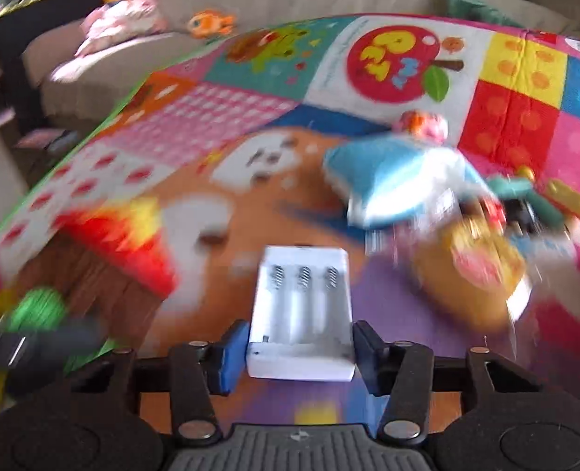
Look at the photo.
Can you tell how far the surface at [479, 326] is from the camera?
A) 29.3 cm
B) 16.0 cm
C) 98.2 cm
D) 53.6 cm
B)
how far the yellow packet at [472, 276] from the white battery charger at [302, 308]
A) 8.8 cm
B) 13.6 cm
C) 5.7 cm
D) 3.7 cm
A)
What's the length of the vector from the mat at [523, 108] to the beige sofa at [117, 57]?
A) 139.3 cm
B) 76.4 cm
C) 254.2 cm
A)
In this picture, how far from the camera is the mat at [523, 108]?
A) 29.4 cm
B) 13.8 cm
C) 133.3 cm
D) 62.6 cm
A)
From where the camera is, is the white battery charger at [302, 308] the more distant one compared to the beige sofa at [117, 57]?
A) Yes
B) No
B)
